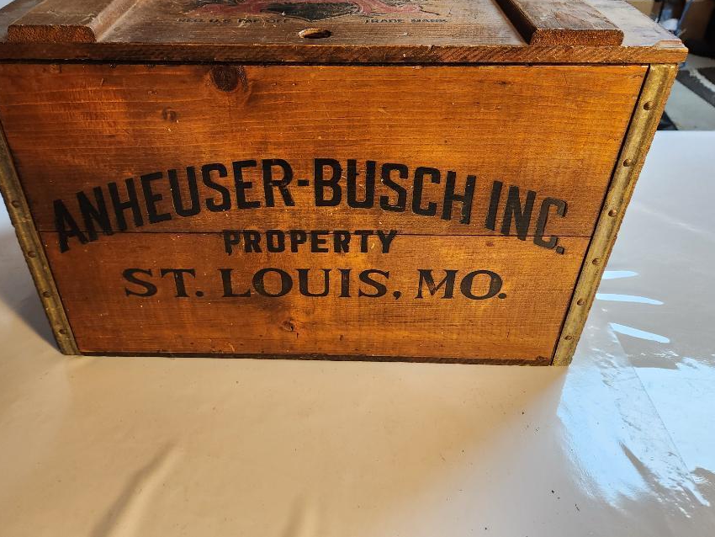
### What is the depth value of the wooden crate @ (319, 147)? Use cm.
Maybe 53.0 centimetres.

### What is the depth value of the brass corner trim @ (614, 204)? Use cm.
Maybe 54.4 centimetres.

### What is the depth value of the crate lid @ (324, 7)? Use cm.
Maybe 56.8 centimetres.

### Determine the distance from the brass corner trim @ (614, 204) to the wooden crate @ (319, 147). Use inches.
They're about 7.8 inches apart.

